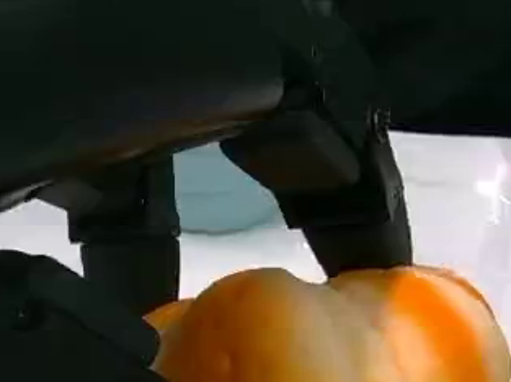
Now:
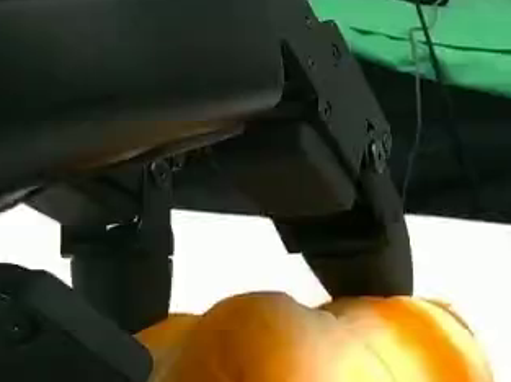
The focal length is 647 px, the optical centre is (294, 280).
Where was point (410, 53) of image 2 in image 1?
out of view
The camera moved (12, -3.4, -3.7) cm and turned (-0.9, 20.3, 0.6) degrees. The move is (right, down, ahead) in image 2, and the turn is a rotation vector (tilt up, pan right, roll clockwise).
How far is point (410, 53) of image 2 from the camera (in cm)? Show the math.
In image 1: out of view, so can't triangulate
Estimated depth: about 61.9 cm
